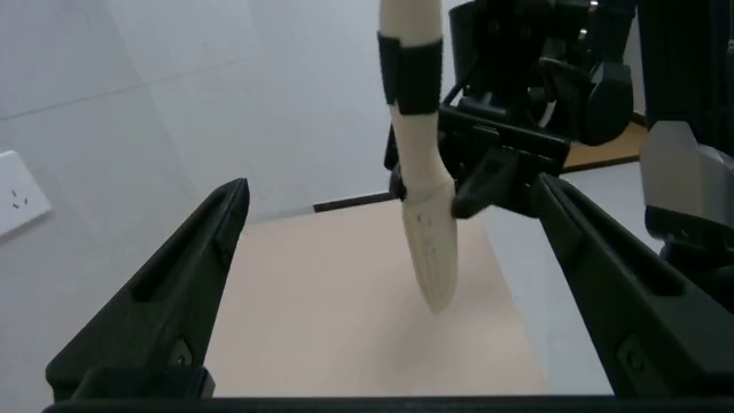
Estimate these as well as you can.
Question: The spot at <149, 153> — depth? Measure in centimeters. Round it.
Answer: 73 centimeters or so.

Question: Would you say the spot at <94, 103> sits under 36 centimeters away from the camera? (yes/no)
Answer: no

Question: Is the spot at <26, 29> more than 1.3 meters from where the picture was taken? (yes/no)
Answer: no

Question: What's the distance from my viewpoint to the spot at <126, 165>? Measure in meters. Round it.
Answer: Roughly 0.66 meters from the viewpoint.

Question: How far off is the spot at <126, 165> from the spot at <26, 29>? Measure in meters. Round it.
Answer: roughly 0.23 meters

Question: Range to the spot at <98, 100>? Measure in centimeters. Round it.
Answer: Its depth is about 62 centimeters.

